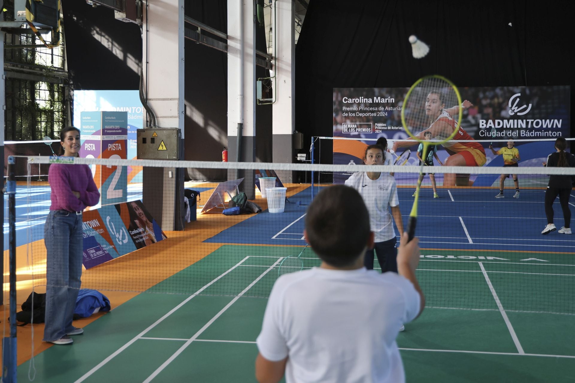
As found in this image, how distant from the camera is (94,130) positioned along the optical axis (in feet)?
42.9

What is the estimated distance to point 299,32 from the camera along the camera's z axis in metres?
26.0

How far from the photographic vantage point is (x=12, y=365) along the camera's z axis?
13.3ft

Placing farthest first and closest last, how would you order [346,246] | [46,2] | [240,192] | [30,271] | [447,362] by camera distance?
[240,192] > [30,271] > [46,2] > [447,362] > [346,246]

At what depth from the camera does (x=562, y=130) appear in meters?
21.2

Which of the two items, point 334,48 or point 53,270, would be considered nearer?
point 53,270

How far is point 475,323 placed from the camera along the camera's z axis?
592 centimetres

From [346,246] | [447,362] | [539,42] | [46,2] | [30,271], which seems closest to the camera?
[346,246]

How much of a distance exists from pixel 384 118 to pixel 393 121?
0.37 m

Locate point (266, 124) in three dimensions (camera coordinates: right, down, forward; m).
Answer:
(-0.94, -3.00, 24.83)

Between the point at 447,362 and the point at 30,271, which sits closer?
the point at 447,362

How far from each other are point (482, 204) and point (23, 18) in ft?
45.4

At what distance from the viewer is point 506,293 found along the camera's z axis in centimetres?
695

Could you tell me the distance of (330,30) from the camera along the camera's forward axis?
76.8ft

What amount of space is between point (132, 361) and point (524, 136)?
2007 cm

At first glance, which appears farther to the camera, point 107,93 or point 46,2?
point 107,93

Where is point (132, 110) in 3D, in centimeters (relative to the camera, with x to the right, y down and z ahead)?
(-635, -331, 2284)

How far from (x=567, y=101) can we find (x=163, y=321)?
19730 millimetres

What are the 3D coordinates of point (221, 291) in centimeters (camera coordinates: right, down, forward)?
(-84, 128, 711)

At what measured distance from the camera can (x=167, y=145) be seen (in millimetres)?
11312

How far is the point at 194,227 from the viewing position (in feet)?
40.8

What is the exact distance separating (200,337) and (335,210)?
4.18 metres

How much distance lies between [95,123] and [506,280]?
9386mm
